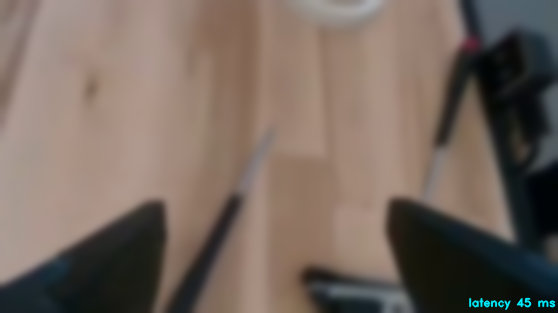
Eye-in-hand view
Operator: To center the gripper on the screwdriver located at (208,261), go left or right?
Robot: left
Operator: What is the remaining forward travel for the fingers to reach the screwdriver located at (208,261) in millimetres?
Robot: about 121 millimetres
